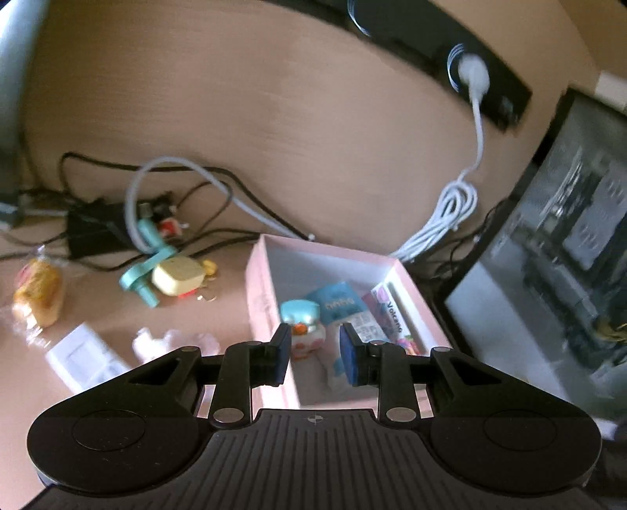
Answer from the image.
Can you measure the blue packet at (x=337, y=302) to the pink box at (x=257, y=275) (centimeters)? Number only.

9.0

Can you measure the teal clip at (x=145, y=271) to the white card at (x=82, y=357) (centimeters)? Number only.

11.1

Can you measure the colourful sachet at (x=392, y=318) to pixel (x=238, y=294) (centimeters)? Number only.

18.3

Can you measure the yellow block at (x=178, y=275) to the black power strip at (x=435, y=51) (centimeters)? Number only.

36.7

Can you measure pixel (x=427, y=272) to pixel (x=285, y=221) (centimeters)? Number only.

25.1

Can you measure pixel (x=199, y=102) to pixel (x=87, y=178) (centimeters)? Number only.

17.9

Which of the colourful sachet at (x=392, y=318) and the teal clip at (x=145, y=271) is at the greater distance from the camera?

colourful sachet

